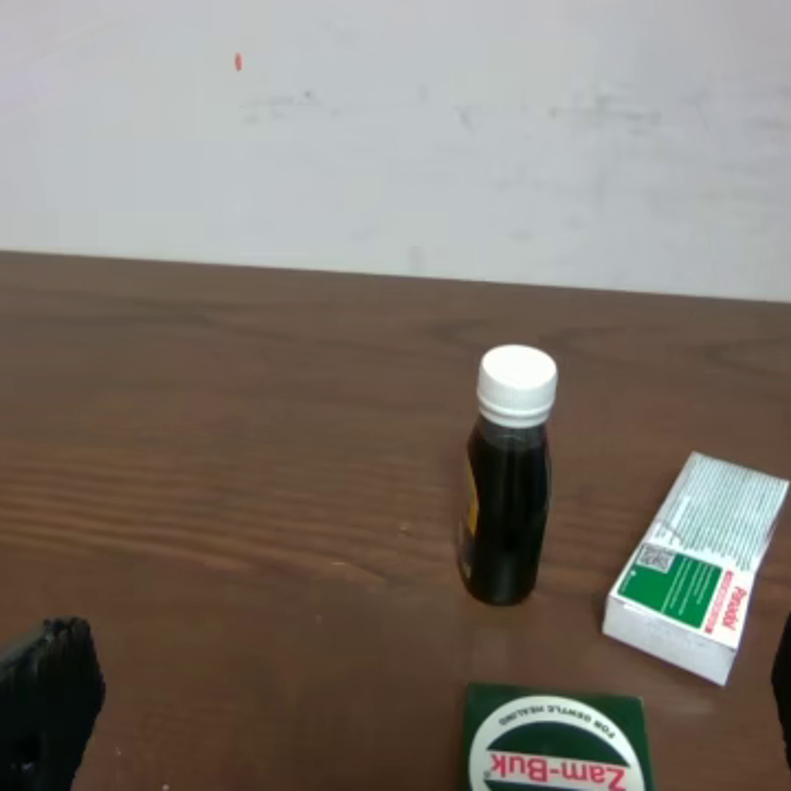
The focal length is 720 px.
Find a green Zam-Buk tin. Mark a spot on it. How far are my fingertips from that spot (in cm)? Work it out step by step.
Where the fingertips would meet: at (413, 649), depth ≈ 9.5 cm
Green Zam-Buk tin: at (550, 743), depth ≈ 23.4 cm
Ahead = object depth - fingertip depth = 23.4 - 9.5 = 13.9 cm
Right of the fingertips ≈ 4.4 cm
Down from the fingertips ≈ 8.1 cm
Total distance = sqrt(ahead^2 + right^2 + down^2) = sqrt(13.9^2 + 4.4^2 + 8.1^2) = 16.7 cm
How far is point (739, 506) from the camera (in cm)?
32.8
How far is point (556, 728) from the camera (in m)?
0.238
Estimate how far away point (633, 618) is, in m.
0.287
